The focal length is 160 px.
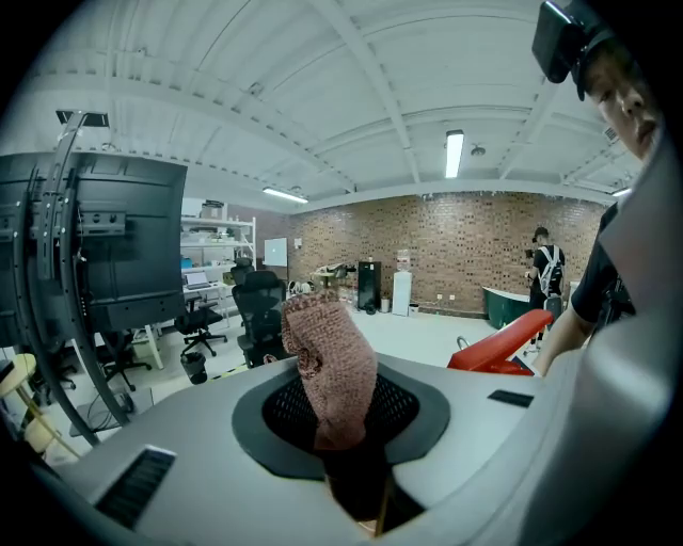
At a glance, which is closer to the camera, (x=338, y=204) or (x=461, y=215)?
(x=461, y=215)

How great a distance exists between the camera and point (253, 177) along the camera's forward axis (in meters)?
2.98

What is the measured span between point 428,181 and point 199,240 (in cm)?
451.4

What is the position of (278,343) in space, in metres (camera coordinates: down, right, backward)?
(0.707, -0.546, -1.365)

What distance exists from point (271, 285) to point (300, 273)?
10.675 ft

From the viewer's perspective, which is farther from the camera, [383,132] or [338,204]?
[338,204]

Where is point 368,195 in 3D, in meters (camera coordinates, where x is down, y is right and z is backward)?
(-1.679, 0.735, -3.530)

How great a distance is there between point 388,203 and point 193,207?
418.3 cm

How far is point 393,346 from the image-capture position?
2.00 metres

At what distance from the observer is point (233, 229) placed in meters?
2.90

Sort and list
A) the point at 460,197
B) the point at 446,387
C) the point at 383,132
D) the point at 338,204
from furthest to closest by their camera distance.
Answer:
the point at 338,204, the point at 460,197, the point at 383,132, the point at 446,387

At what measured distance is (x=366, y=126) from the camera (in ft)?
5.54

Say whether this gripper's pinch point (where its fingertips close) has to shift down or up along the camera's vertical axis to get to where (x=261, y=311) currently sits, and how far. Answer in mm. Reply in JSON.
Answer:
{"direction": "down", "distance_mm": 346}

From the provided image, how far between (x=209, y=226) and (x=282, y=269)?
252.0 centimetres

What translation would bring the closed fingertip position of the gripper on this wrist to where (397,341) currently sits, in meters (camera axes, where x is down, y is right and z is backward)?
(1.005, 0.854, -1.995)

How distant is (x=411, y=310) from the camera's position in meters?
3.04

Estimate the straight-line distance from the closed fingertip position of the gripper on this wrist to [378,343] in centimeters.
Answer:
229.5

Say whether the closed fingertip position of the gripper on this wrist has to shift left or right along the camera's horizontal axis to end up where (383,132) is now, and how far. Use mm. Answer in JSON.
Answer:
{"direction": "right", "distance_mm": 631}

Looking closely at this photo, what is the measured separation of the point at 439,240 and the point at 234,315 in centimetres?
431.7

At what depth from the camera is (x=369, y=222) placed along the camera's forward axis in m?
3.60

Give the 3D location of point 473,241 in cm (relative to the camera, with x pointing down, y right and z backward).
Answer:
(-51.3, 265.7, -258.1)

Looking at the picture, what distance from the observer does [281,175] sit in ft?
9.87

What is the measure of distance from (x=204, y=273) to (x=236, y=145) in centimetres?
209.5

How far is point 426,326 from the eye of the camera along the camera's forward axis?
2516mm

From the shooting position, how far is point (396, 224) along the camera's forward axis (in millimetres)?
3309

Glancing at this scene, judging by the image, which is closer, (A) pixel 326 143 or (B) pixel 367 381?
(B) pixel 367 381

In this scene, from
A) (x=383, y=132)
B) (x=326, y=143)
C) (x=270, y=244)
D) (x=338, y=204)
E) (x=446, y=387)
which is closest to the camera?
(x=446, y=387)
